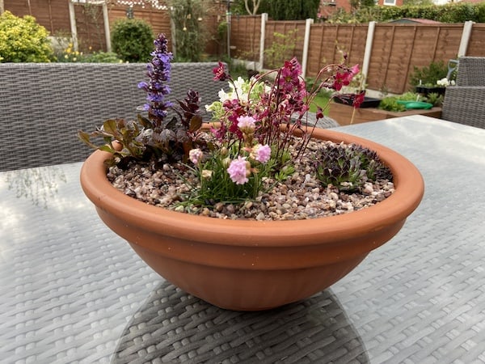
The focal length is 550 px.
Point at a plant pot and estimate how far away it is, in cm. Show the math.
Pixel: (255, 243)
Endpoints: (115, 231), (401, 226)
Span in pixels = sqrt((401 - 115)^2 + (231 - 226)^2) = 286 px
Physical span: about 29.6 cm
Depth = focal length * physical span / span in pixels = 550 * 29.6 / 286 = 56.9 cm
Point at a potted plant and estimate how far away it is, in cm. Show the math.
Pixel: (247, 190)
Endpoints: (82, 166), (410, 212)
Span in pixels = sqrt((410 - 82)^2 + (212 - 166)^2) = 331 px
Physical span: about 39.0 cm
Depth = focal length * physical span / span in pixels = 550 * 39.0 / 331 = 64.8 cm
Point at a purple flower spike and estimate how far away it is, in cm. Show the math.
Pixel: (158, 81)
Endpoints: (155, 126), (161, 34)
Span in pixels = sqrt((161 - 155)^2 + (126 - 34)^2) = 92 px
Physical span: about 12.3 cm
Depth = focal length * physical span / span in pixels = 550 * 12.3 / 92 = 73.5 cm
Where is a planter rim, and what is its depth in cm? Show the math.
Pixel: (263, 228)
Endpoints: (100, 209), (418, 204)
Span in pixels = sqrt((418 - 100)^2 + (209 - 204)^2) = 318 px
Physical span: about 32.6 cm
Depth = focal length * physical span / span in pixels = 550 * 32.6 / 318 = 56.4 cm
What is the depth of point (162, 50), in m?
0.720
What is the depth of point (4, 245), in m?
0.763
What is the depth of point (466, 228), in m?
0.860
